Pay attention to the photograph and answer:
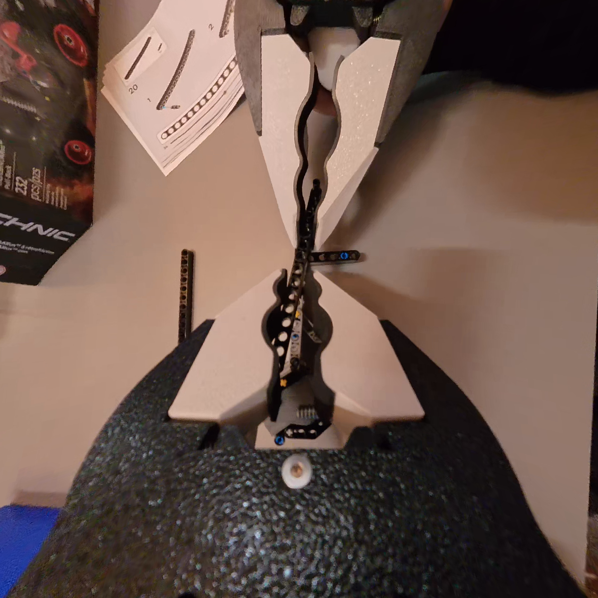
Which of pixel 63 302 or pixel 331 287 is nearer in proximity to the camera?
pixel 331 287

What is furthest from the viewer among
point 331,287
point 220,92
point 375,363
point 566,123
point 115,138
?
point 115,138

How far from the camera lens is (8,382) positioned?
0.850ft

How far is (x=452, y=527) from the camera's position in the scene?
43 mm

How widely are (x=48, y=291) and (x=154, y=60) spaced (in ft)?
0.83

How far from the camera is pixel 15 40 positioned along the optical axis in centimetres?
19.3

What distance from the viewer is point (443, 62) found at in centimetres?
18.6

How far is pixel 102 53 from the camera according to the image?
0.26m

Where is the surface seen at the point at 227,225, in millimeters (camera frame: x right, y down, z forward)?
(-64, -66, 226)

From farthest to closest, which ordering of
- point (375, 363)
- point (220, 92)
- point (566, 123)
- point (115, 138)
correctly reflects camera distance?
point (115, 138) > point (220, 92) > point (566, 123) > point (375, 363)

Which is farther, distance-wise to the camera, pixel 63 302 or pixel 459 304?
pixel 63 302

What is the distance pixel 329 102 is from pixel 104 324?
0.887 feet

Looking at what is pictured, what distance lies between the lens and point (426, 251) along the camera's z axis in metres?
0.20

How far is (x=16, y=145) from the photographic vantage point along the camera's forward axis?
7.59 inches

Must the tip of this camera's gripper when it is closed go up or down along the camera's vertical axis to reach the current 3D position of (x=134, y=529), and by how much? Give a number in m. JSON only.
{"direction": "down", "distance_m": 0.053}

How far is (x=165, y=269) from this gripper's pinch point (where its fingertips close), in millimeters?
150

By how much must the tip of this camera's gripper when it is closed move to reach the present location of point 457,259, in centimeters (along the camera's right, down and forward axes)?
(12.1, -1.5, 3.8)

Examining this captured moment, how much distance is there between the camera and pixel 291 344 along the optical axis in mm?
143

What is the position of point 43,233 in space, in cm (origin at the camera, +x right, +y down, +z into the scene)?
(-23.0, -5.9, 22.6)

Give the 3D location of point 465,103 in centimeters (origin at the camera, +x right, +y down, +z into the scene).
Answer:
(12.9, -15.2, 19.5)

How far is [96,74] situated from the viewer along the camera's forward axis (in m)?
0.26

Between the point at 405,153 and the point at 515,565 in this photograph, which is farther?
the point at 405,153

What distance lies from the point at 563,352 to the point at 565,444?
0.205 ft

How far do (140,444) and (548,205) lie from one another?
270mm

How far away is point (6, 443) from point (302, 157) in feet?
1.29

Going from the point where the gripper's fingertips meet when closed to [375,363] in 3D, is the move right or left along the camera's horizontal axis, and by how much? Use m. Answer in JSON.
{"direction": "right", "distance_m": 0.024}

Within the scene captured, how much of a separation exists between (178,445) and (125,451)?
0.038 feet
